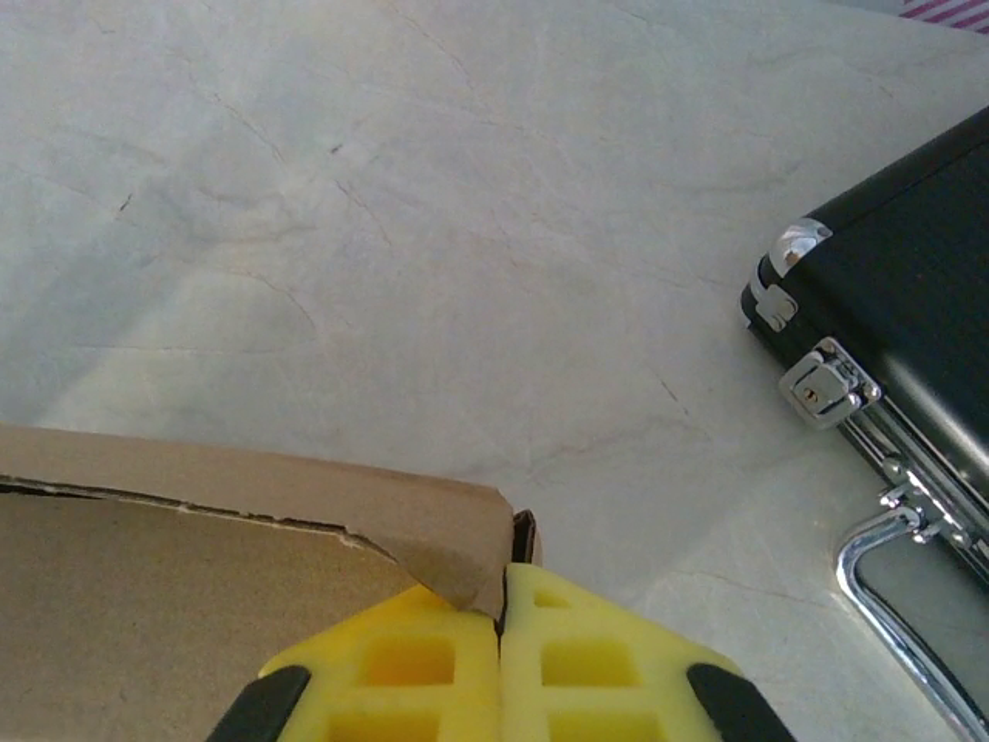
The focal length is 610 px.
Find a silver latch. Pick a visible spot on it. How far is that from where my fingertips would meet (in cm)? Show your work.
Where the fingertips would meet: at (497, 602), depth ≈ 9.3 cm
Silver latch: at (825, 385), depth ≈ 21.3 cm
Ahead = object depth − fingertip depth = 21.3 − 9.3 = 12.0 cm
Right of the fingertips ≈ 11.8 cm
Down from the fingertips ≈ -3.1 cm
Straight-line distance = √(ahead² + right² + down²) = √(12.0² + 11.8² + (-3.1)²) = 17.1 cm
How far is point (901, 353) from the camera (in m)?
0.191
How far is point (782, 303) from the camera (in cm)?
22.3
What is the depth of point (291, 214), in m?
0.307
